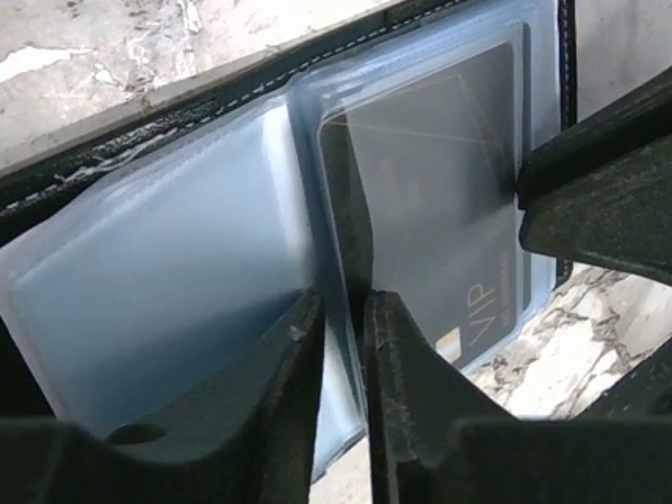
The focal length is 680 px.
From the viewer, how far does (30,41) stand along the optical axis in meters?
0.102

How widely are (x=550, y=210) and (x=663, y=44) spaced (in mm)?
108

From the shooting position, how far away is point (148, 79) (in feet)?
0.377

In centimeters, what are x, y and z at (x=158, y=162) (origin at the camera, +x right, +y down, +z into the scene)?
(-3.0, -1.6, 11.8)

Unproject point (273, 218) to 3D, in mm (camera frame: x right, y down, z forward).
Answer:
(-12, -7, 136)

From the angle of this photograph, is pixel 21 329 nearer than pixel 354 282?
Yes

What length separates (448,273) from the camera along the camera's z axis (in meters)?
0.172

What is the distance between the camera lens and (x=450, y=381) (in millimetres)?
93

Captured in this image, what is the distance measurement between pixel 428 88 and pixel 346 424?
0.277 ft

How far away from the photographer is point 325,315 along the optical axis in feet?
0.500

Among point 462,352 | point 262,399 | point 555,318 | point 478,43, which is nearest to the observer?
point 262,399

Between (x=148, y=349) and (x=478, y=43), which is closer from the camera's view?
(x=148, y=349)

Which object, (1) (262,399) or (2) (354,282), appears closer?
(1) (262,399)

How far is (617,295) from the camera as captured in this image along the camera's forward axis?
0.257 meters

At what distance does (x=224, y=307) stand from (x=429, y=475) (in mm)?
97

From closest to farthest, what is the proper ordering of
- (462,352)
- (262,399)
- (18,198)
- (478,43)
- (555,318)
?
(262,399)
(18,198)
(478,43)
(462,352)
(555,318)

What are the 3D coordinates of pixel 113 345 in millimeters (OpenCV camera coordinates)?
(-39, 16, 124)

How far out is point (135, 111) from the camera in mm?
116

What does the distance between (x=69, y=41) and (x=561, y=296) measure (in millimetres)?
177

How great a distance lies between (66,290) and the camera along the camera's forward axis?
4.54 inches

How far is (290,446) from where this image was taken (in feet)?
0.304

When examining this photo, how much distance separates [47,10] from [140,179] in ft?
0.098

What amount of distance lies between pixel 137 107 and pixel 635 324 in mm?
232
